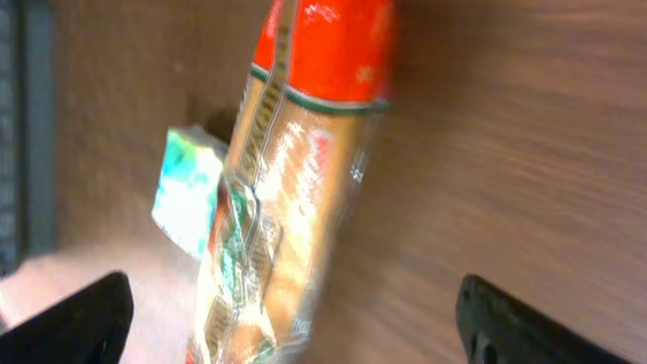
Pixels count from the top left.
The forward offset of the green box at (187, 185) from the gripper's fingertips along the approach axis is 142 mm.
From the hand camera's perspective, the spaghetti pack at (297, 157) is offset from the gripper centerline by 3 mm up.
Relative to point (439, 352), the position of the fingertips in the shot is higher.
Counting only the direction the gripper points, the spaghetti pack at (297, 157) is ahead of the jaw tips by 75 mm.
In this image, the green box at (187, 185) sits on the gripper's left.
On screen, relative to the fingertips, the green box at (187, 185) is higher.
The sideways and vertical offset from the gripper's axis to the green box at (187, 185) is 70 mm left and 48 mm down.
